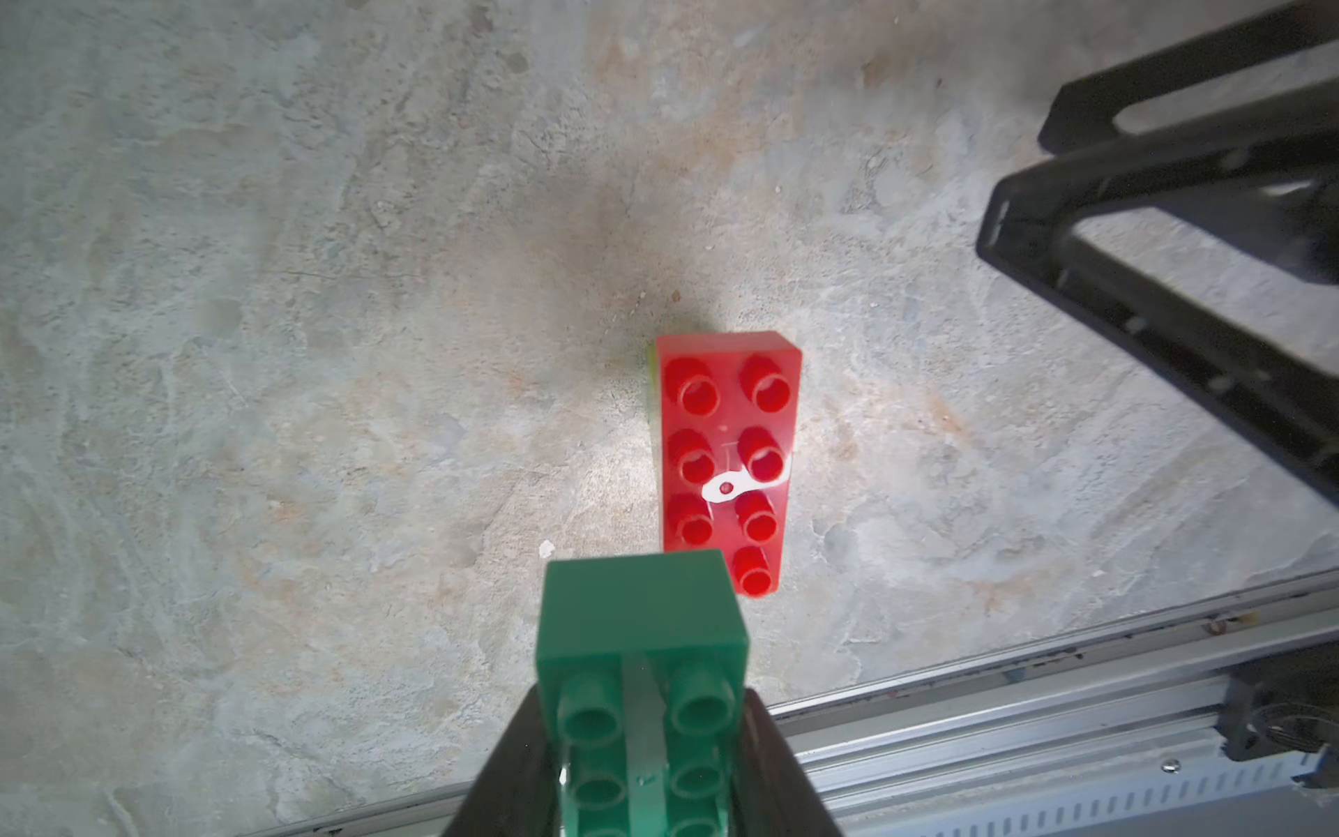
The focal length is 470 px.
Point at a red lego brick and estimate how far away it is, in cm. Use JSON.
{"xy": [727, 379], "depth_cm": 10.5}
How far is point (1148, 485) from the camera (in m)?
0.209
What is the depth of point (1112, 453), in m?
0.202
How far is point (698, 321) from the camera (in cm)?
17.0
